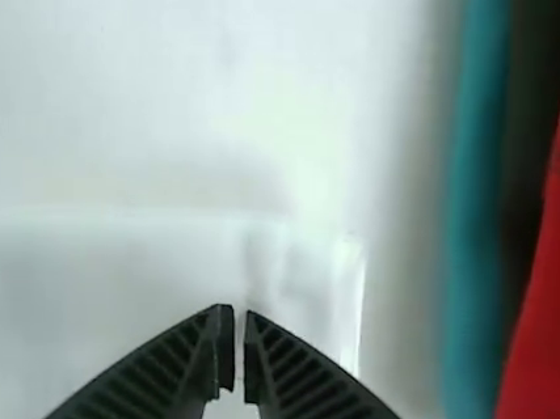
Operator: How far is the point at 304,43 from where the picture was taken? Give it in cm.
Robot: About 14.7 cm from the camera.
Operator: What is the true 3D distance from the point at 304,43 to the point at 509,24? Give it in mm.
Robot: Estimated: 46 mm.
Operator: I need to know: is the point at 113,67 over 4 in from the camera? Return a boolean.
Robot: true
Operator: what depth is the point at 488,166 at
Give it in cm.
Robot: 13.3 cm or so.
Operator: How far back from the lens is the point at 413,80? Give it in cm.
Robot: The point at 413,80 sits about 14.7 cm away.
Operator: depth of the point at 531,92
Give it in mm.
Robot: The point at 531,92 sits about 121 mm away.
